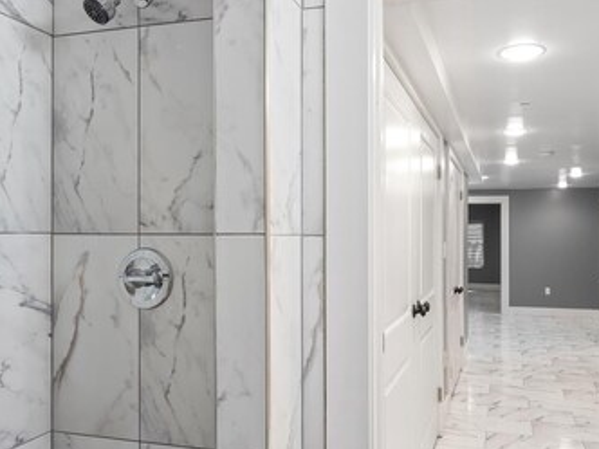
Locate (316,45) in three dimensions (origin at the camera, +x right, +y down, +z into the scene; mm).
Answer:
(56, -471, 1455)

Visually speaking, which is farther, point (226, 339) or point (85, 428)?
point (85, 428)

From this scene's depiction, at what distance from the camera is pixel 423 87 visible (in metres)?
2.68

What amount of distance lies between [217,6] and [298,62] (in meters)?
0.23

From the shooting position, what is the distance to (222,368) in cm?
131

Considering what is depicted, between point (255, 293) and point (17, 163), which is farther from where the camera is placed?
point (17, 163)

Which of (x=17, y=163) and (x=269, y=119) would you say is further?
(x=17, y=163)

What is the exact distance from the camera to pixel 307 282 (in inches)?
56.3

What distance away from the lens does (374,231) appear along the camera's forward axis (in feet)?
4.58

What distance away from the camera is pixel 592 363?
16.4ft

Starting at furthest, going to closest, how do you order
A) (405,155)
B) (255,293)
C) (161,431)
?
(405,155) → (161,431) → (255,293)

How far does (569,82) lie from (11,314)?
2.77m

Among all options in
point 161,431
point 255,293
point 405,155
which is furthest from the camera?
point 405,155

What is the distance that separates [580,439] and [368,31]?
299cm

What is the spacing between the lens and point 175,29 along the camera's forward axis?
1.65 metres

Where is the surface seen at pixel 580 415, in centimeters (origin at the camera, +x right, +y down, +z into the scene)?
(203, 138, 353)

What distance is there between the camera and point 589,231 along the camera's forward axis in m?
7.91

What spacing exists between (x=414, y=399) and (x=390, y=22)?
1.68 metres

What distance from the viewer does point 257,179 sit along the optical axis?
1.29 metres

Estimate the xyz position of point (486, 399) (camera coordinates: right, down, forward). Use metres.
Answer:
(1.48, 1.39, 3.97)

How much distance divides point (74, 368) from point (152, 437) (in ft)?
1.09

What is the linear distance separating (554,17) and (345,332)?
5.04 feet

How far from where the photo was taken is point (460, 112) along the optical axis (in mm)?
3490
